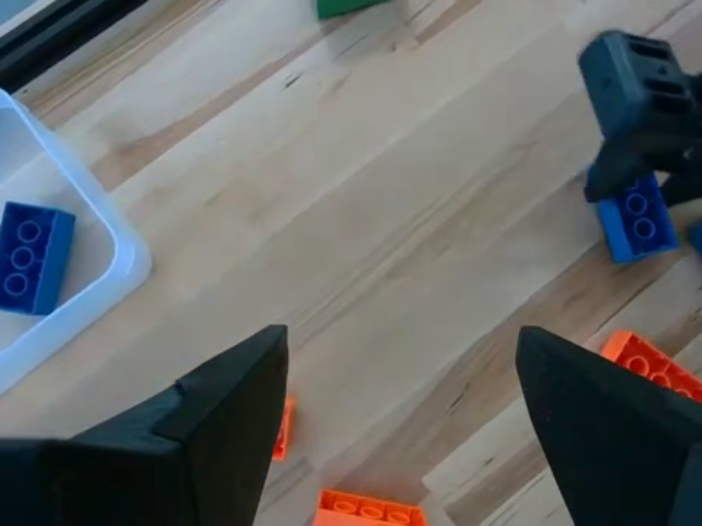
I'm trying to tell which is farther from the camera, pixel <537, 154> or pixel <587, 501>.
pixel <537, 154>
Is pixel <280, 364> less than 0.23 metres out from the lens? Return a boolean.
true
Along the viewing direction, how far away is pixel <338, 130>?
roughly 0.313 metres
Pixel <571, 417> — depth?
roughly 0.084 metres
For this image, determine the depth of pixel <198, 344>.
roughly 0.297 metres
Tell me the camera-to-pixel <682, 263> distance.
roughly 0.302 metres
